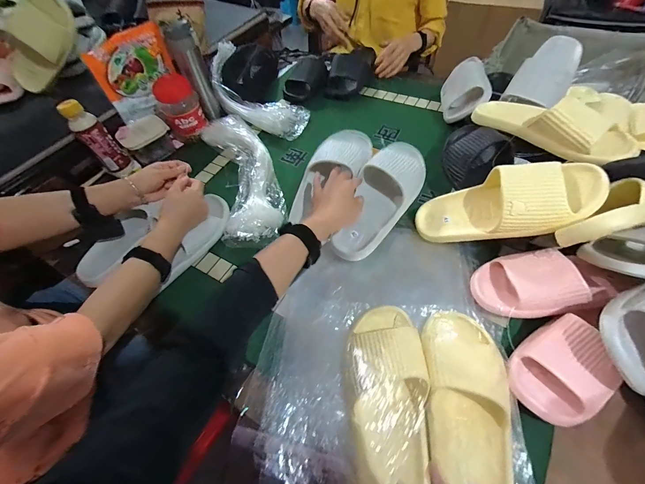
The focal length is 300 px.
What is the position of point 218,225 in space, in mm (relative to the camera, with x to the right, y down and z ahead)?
(-202, -32, 581)

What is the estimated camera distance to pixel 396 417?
1.139 feet

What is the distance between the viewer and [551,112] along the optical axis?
478 mm

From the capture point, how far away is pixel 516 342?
44.6 cm

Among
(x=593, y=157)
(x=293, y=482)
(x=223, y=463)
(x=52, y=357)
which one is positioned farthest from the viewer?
(x=223, y=463)

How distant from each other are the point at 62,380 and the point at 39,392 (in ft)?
0.069

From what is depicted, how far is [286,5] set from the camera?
2242 mm

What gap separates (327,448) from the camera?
380mm

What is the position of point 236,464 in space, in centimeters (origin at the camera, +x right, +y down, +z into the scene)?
(-24.2, 62.6, 83.9)

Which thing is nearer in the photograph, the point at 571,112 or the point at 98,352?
the point at 98,352

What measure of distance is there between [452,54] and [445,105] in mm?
1071

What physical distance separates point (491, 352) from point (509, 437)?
98 millimetres

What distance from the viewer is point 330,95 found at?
2.743 ft

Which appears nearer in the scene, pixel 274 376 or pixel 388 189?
pixel 274 376

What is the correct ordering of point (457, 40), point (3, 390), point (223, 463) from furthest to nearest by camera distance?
1. point (457, 40)
2. point (223, 463)
3. point (3, 390)

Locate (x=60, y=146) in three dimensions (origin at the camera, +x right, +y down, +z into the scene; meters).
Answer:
(-0.550, -0.200, 0.627)

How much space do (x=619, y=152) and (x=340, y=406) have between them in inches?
22.23

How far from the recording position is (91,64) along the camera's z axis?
618 mm

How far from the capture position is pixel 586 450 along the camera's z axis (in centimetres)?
37.7

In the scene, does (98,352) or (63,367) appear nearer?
(63,367)

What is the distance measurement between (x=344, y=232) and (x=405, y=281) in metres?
0.136

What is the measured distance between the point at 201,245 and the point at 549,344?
0.565m

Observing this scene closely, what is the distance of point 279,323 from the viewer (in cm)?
45.8
